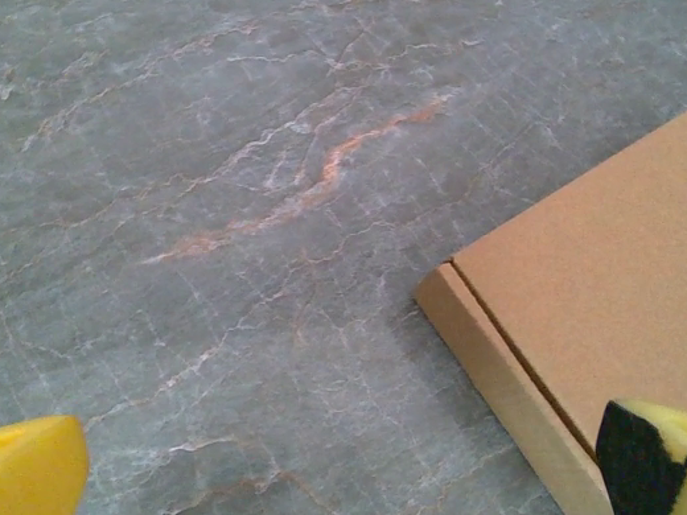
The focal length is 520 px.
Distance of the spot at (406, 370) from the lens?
About 22.6 cm.

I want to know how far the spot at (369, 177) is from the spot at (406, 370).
About 9.5 cm.

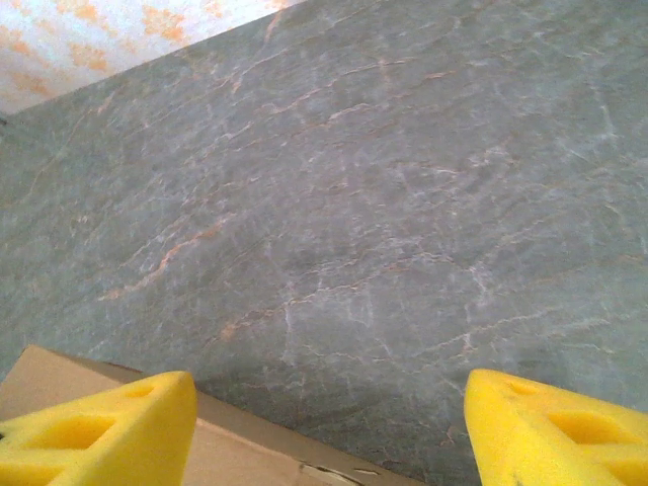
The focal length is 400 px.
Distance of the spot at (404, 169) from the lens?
About 30.7 cm.

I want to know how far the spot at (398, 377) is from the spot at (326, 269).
About 9.7 cm.

